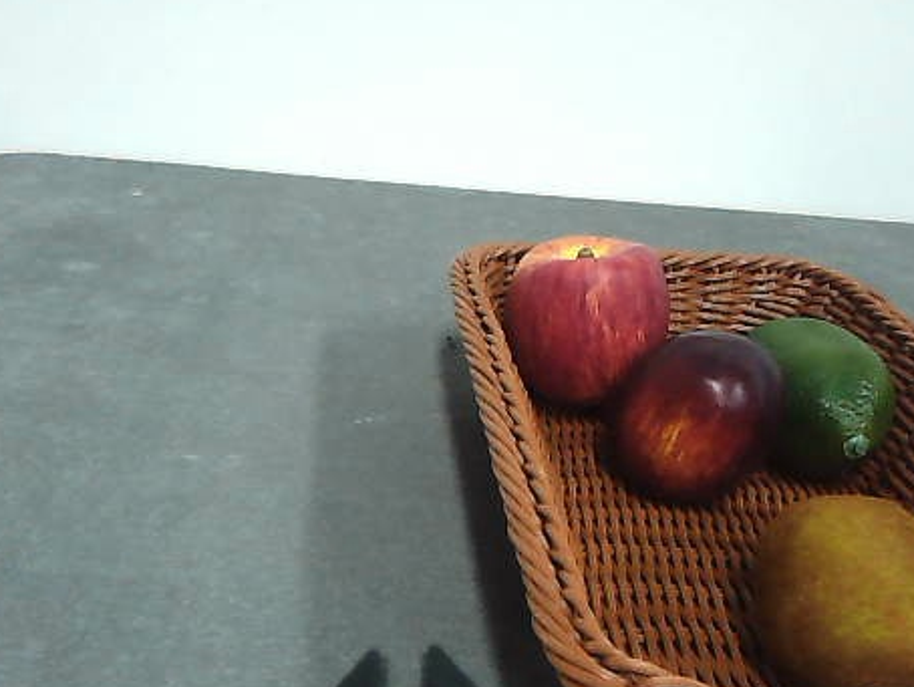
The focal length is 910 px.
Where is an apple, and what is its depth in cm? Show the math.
Position in the image: (588, 309)
Edge pixels: (586, 236), (586, 405)
Size in pixels = 405 − 236 = 169 px
True size ≈ 7.2 cm
Distance = focal length × true size ÷ size in pixels = 910 × 7.2 ÷ 169 = 38.8 cm
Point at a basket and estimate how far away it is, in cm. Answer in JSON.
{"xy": [635, 581], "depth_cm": 30.9}
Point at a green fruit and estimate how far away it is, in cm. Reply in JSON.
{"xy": [840, 393], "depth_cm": 34.2}
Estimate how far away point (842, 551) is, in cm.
25.9
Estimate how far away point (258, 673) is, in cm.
27.2
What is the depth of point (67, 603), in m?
0.290
